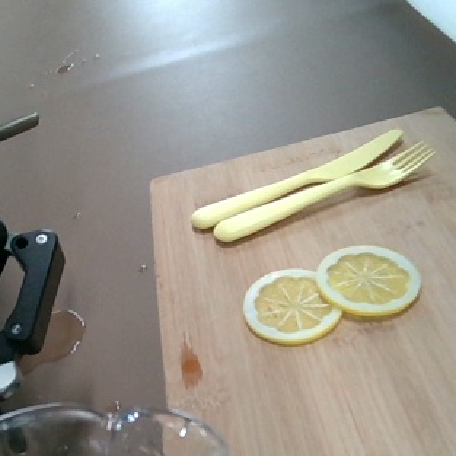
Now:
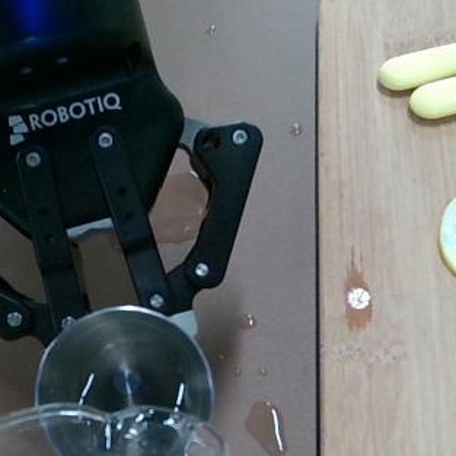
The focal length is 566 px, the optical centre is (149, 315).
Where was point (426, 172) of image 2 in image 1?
[231, 275]
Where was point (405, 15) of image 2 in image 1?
[207, 184]
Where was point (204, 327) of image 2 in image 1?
hidden
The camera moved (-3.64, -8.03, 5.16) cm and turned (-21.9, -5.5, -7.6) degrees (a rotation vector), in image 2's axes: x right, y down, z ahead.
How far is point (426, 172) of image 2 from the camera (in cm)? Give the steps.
In image 1: (231, 275)
Lens distortion: small
Corrected for the turn = (231, 275) rotated by (21.9, 5.5, 7.6) degrees = (321, 54)
Parallax in y = 54 - 172 = -118 px
Pixels from centre = 54 - 315 = -261 px
Depth = (focal length × move down - pixels from centre × move ahead) / parallax = (566 × (-8.03) - (-261) × 5.16) / (-118) = (-4544.98 - (-1346.76)) / (-118) = -3198.22 / (-118) = 27.1 cm
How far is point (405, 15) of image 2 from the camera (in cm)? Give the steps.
In image 1: (207, 184)
Lens distortion: too large to triangulate
Estimated depth ≈ 32.0 cm
